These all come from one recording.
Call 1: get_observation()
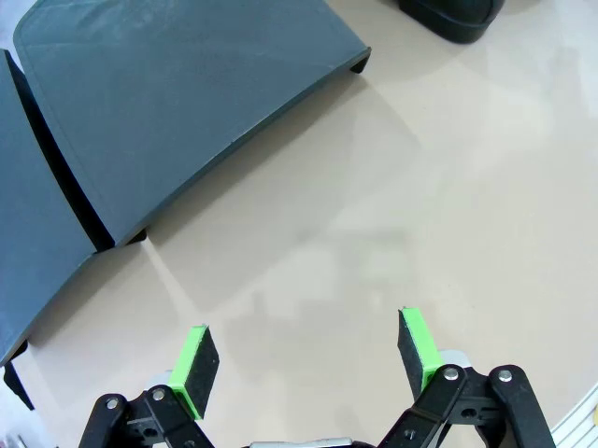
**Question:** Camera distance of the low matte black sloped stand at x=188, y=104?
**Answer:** 19.9 cm

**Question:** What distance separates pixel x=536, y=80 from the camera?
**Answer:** 23.0 cm

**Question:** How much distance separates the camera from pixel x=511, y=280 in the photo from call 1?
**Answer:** 22.2 cm

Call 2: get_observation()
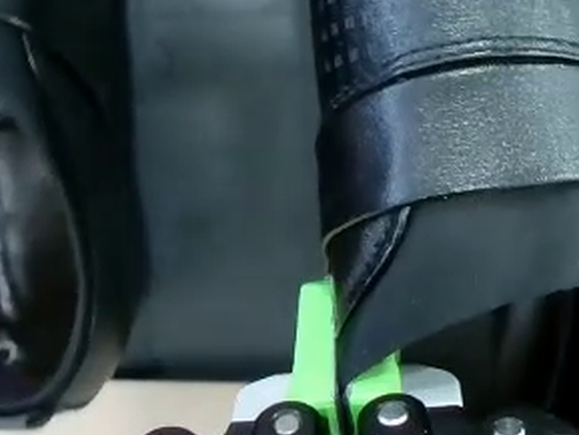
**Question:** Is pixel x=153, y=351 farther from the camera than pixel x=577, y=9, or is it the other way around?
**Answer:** Pixel x=153, y=351

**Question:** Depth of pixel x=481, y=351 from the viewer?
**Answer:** 14.5 cm

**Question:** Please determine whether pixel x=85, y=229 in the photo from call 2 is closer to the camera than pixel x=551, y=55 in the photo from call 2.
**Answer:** No

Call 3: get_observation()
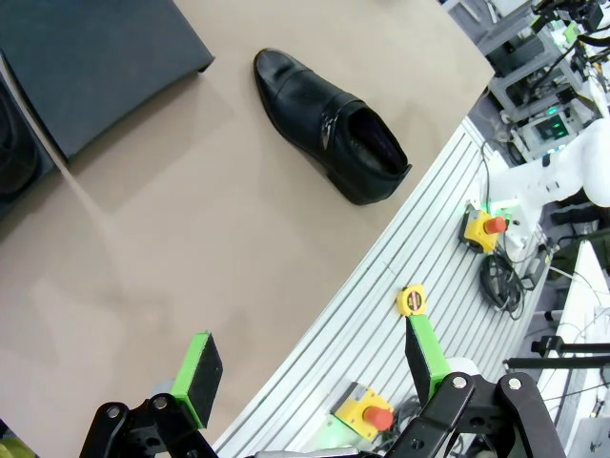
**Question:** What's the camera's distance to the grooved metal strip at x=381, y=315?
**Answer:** 64.6 cm

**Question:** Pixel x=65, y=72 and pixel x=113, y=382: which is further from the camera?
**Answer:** Pixel x=113, y=382

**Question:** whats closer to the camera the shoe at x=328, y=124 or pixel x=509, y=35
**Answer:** The shoe at x=328, y=124

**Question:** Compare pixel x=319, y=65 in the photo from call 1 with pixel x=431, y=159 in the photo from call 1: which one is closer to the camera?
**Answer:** Pixel x=319, y=65 in the photo from call 1

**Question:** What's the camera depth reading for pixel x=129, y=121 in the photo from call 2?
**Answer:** 26.1 cm

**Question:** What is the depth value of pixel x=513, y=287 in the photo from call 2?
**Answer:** 11.1 cm

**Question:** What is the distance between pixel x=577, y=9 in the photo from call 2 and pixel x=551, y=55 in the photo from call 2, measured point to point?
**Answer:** 1.2 cm

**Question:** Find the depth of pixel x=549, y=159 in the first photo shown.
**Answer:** 22.4 cm

